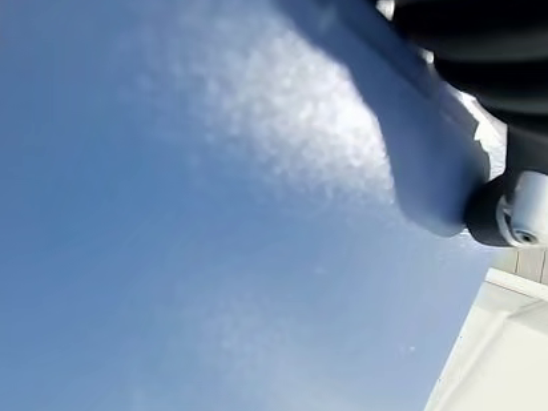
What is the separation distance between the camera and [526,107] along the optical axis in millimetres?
66

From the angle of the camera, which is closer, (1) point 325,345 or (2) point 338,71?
(2) point 338,71

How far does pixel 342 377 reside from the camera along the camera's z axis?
117 mm

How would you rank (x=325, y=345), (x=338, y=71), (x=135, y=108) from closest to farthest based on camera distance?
(x=135, y=108), (x=338, y=71), (x=325, y=345)

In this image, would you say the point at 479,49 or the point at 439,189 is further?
the point at 439,189

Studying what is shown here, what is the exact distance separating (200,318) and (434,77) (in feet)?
0.238

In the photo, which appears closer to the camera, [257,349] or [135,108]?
[135,108]

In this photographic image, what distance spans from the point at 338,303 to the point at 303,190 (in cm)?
3.4

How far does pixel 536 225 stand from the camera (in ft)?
0.352

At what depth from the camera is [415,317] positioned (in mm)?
131

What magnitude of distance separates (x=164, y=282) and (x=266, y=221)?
0.020 meters

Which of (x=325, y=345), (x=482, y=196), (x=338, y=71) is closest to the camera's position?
(x=338, y=71)

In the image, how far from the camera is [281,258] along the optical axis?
3.01 inches

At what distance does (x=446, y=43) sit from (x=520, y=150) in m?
0.051

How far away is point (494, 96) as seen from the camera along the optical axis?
2.68 inches

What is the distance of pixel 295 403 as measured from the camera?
0.109m

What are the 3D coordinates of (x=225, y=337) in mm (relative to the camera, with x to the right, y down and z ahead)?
(-8, 23, 74)

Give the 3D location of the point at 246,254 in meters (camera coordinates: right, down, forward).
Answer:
(-0.004, 0.008, 0.071)

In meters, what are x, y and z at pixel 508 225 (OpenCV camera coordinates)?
(0.067, 0.006, 0.114)

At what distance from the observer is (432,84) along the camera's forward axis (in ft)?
0.310

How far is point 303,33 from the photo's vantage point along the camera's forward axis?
0.065 metres

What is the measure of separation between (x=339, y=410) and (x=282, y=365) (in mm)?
49

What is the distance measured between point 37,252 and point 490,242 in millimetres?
123
